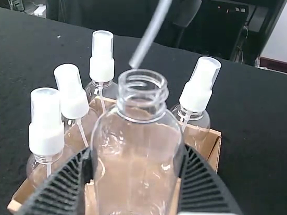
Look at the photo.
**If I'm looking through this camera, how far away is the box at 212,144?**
Roughly 24.9 cm.

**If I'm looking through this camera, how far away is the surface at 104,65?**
Roughly 20.0 cm.

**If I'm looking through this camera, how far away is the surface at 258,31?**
Roughly 149.0 cm.

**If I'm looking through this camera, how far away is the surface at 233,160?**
Roughly 28.3 cm.

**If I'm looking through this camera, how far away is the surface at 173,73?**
Roughly 38.9 cm.

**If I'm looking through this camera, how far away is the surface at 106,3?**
Roughly 71.8 cm.

